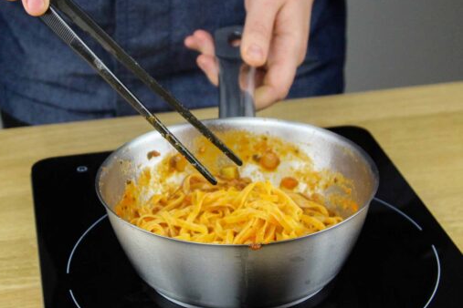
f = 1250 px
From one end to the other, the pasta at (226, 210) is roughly 17.2 cm.
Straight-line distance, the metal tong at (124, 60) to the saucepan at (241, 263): 17.8 cm.
